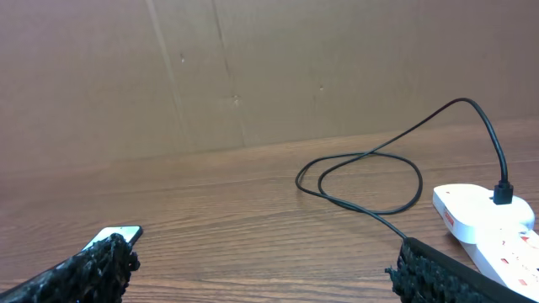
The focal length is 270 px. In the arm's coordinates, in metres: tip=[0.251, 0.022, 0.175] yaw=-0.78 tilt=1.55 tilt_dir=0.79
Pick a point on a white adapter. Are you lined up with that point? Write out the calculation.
White adapter: at (491, 227)
Going straight down, the gripper lands: below the picture
Gap right in the picture ≈ 0.189 m
Gap up in the picture ≈ 0.129 m
Picture right, in the arm's axes = (cos(yaw), sin(yaw)) = (cos(-0.78), sin(-0.78)) = (0.711, -0.703)
Picture up, in the arm's axes = (-sin(yaw), cos(yaw)) = (0.703, 0.711)
Move = gap right × picture right + gap up × picture up = 0.189 × (0.711, -0.703) + 0.129 × (0.703, 0.711) = (0.225, -0.041) m
New position = tip + move = (0.251, 0.022) + (0.225, -0.041) = (0.476, -0.019) m
Distance to move = √(0.225² + (-0.041)²) = 0.229 m
Lined up (within 0.02 m)? 0.229 ≥ 0.02, so no
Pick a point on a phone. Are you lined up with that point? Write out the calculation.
Phone: at (131, 231)
Going straight down, the gripper lands: below the picture
Gap right in the picture ≈ -0.244 m
Gap up in the picture ≈ 0.250 m
Picture right, in the arm's axes = (cos(yaw), sin(yaw)) = (cos(-0.78), sin(-0.78)) = (0.711, -0.703)
Picture up, in the arm's axes = (-sin(yaw), cos(yaw)) = (0.703, 0.711)
Move = gap right × picture right + gap up × picture up = -0.244 × (0.711, -0.703) + 0.250 × (0.703, 0.711) = (0.002, 0.349) m
New position = tip + move = (0.251, 0.022) + (0.002, 0.349) = (0.253, 0.371) m
Distance to move = √(0.002² + 0.349²) = 0.349 m
Lined up (within 0.02 m)? 0.349 ≥ 0.02, so no
